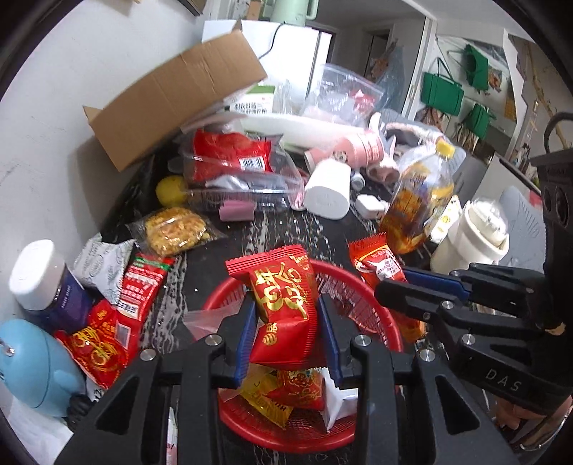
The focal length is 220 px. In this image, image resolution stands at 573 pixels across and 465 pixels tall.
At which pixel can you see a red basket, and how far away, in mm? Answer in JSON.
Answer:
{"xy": [362, 304], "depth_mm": 206}

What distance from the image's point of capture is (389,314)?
183 mm

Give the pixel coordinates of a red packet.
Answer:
[100,343]

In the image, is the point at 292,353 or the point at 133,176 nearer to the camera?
the point at 292,353

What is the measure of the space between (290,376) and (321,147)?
1.469 ft

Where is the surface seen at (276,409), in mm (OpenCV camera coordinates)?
(-6, 123, 128)

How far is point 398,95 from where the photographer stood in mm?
1465

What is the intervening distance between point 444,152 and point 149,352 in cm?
37.4

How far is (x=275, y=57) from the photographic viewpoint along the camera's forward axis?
61.7 cm

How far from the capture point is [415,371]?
0.06 metres

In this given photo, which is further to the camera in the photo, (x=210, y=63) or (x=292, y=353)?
(x=210, y=63)

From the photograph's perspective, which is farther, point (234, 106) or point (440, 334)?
point (234, 106)

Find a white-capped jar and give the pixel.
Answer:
(47,283)

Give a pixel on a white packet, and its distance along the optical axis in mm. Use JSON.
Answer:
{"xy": [102, 265], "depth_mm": 189}

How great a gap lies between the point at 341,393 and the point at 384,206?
363mm

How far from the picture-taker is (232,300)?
0.19m

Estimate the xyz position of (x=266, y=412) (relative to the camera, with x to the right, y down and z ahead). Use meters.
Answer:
(-0.014, 0.125, 0.125)

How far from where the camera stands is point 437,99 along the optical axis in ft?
3.96

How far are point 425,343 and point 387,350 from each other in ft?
0.76

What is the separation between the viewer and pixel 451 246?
0.860 ft

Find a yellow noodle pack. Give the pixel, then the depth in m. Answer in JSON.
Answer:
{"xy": [176, 231], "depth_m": 0.265}

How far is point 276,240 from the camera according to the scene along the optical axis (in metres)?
0.32
